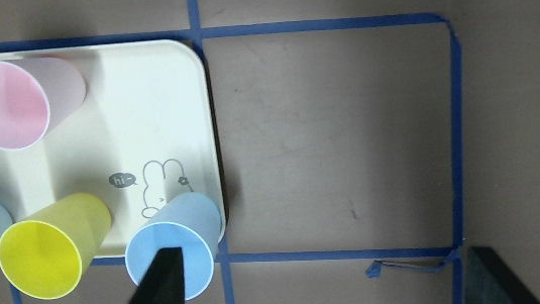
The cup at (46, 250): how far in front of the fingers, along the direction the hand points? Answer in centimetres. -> 28.3 centimetres or so.
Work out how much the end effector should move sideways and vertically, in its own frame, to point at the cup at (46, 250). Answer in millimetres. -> You'd move 256 millimetres to the left and 135 millimetres down.
